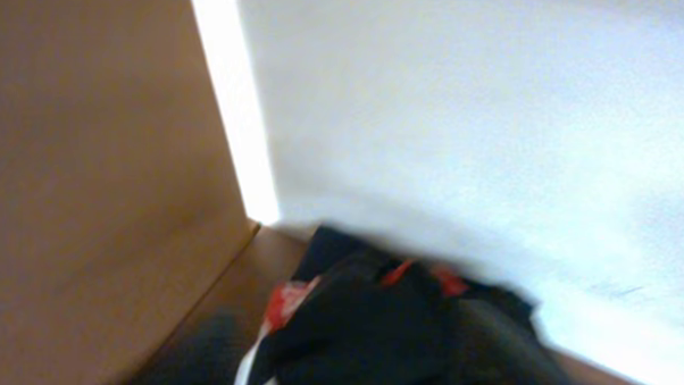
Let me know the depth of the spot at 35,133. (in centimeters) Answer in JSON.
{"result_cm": 24.8}
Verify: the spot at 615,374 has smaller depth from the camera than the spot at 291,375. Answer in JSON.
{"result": false}
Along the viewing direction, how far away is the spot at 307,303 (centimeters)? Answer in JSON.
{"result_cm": 34.3}
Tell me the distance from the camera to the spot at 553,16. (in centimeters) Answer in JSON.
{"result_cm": 21.6}
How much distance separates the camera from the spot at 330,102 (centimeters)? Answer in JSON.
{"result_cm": 34.5}
